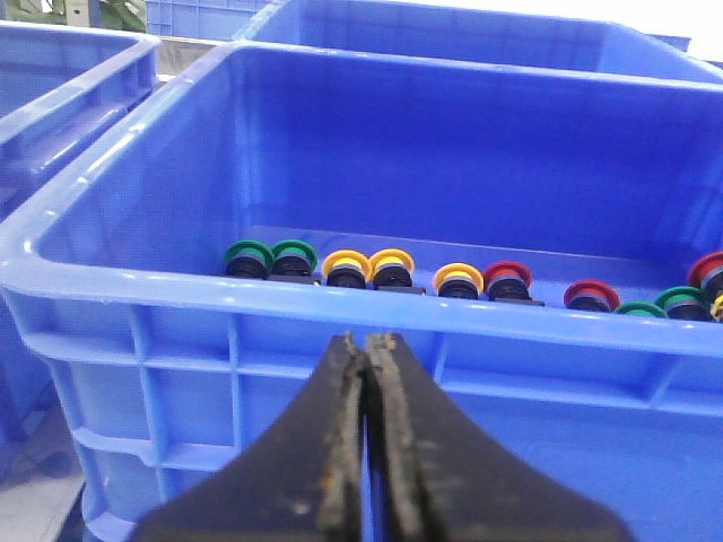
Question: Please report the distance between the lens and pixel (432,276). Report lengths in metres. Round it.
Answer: About 0.46 metres.

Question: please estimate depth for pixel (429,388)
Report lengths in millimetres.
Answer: Depth: 89 millimetres.

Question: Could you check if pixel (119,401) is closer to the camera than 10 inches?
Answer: Yes.

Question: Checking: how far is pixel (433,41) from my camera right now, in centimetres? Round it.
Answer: Around 69 centimetres.

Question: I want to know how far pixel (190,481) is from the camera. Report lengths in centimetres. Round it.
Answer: Depth: 21 centimetres.

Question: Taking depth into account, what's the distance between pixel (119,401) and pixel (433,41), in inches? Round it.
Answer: Just about 24 inches.

